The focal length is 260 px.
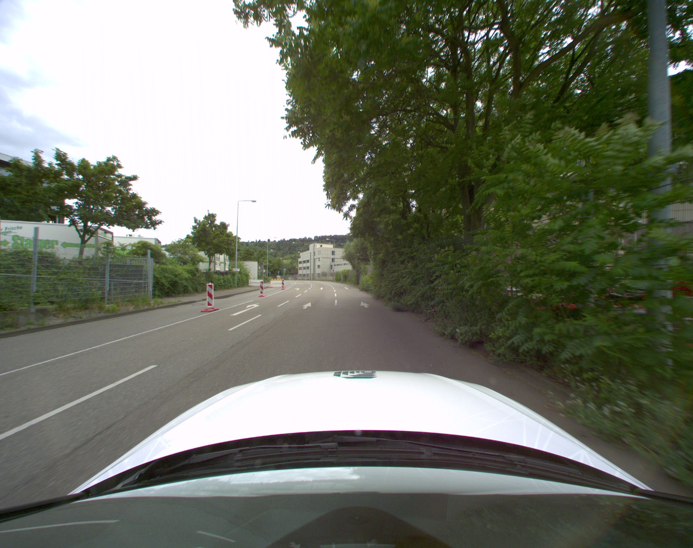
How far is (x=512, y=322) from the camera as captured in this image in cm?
378

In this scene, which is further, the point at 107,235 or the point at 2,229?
the point at 107,235

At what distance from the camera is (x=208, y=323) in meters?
8.84

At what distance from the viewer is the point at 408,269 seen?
9989 millimetres

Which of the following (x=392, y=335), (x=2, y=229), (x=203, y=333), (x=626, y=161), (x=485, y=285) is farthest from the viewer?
(x=2, y=229)

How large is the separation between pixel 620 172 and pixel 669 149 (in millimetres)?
419

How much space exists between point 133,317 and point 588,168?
47.1ft

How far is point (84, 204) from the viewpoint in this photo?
13904 millimetres

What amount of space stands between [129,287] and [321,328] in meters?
10.3

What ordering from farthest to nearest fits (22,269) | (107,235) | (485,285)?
(107,235) → (22,269) → (485,285)

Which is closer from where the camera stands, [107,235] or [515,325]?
[515,325]

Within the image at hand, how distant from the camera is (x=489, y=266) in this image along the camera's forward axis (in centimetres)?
421

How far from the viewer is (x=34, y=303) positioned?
834cm

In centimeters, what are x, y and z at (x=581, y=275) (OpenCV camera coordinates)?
(260, 4, 293)

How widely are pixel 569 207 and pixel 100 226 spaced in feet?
64.3

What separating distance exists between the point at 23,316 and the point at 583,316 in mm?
13670

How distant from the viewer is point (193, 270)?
71.5 ft

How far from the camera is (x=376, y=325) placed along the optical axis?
8.08m

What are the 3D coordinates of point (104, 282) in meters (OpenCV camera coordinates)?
(-10.30, 0.43, 10.84)

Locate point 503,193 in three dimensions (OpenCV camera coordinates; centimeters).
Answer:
(256, -131, 436)

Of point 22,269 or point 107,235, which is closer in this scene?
point 22,269

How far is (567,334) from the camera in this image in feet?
10.3

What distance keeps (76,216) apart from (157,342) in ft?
36.6
